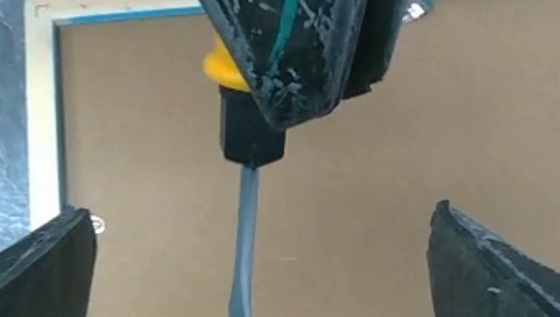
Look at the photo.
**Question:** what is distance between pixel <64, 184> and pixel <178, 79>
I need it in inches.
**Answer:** approximately 3.2 in

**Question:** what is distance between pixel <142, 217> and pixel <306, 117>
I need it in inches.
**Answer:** approximately 9.8 in

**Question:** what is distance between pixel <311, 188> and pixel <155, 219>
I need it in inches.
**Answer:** approximately 3.2 in

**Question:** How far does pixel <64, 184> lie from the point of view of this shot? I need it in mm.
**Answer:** approximately 361 mm

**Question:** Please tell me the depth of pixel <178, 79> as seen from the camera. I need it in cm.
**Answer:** approximately 38.2 cm

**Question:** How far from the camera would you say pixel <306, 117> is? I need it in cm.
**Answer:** approximately 12.3 cm

